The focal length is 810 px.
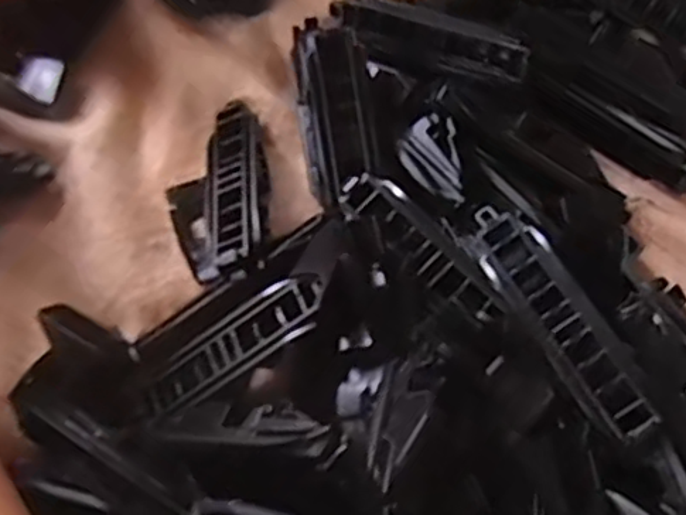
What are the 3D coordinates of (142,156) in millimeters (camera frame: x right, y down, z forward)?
(-75, -38, 304)

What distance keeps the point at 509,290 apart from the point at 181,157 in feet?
0.451

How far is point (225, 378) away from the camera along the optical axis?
0.257 m

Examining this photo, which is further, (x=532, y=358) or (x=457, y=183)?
(x=457, y=183)

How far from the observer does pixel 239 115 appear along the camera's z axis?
0.300m

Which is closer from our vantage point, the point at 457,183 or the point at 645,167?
the point at 457,183

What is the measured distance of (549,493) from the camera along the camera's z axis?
225 mm

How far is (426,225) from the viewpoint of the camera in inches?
10.08

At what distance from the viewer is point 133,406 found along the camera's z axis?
0.855 feet

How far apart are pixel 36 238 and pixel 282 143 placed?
9.7 cm

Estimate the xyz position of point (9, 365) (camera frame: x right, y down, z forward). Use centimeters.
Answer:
(-11.5, 3.7, 28.0)

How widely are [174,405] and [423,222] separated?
0.099 metres

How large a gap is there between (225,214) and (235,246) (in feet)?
0.054

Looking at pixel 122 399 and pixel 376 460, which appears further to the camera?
pixel 122 399

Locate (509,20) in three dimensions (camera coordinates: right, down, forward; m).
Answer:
(0.064, -0.091, 0.309)

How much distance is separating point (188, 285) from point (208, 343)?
0.032 m

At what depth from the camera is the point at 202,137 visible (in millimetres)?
309

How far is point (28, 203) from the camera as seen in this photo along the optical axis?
29.9 centimetres

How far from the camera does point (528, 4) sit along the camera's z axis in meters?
0.310

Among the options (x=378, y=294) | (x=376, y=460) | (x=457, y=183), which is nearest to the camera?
(x=376, y=460)

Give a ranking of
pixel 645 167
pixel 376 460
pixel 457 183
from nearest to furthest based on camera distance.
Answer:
pixel 376 460, pixel 457 183, pixel 645 167

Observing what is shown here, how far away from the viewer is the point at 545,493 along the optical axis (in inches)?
8.88

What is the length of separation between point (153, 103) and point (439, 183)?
0.117 meters
